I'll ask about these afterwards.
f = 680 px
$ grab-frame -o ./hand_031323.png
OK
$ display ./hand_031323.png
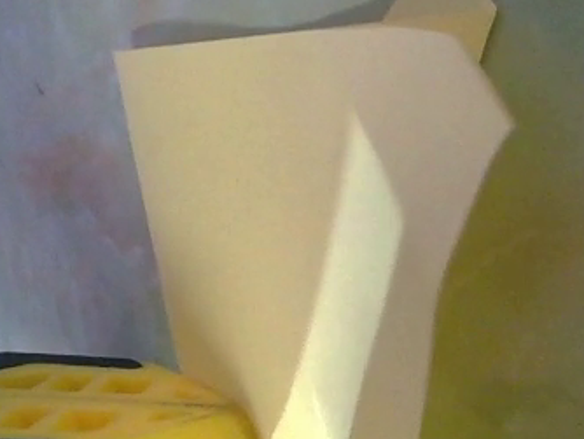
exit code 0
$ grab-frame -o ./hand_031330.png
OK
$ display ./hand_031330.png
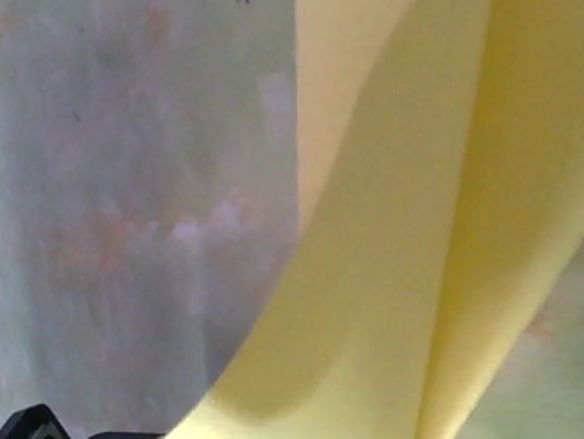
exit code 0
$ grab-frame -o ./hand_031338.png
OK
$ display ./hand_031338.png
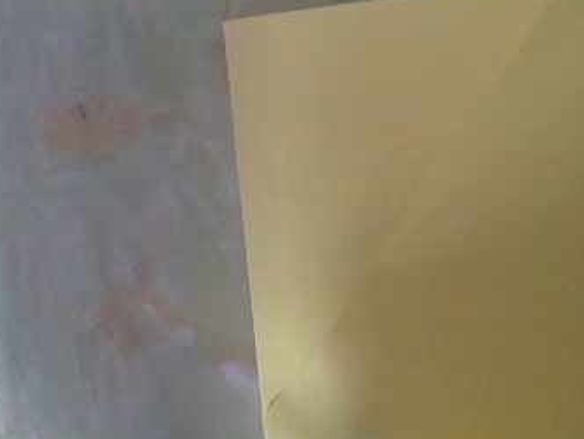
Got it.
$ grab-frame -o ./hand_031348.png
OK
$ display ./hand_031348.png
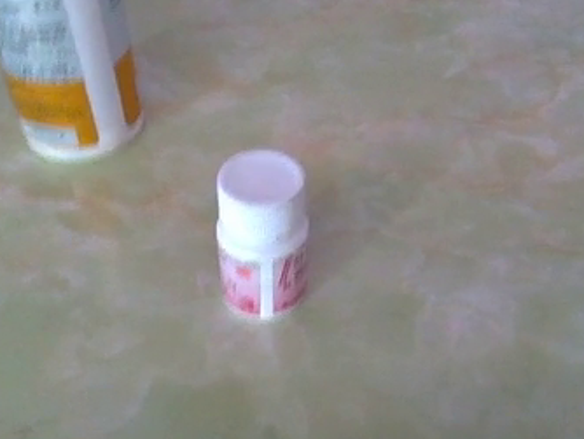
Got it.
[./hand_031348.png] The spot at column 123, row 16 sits 26.6 cm from the camera.
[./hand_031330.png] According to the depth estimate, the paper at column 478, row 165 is 10.9 cm from the camera.
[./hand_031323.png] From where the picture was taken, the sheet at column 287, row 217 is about 10.9 cm away.
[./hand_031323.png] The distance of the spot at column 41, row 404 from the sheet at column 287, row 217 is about 6.8 cm.
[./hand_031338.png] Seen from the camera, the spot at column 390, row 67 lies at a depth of 7.7 cm.
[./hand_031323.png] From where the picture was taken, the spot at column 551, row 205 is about 7.4 cm away.
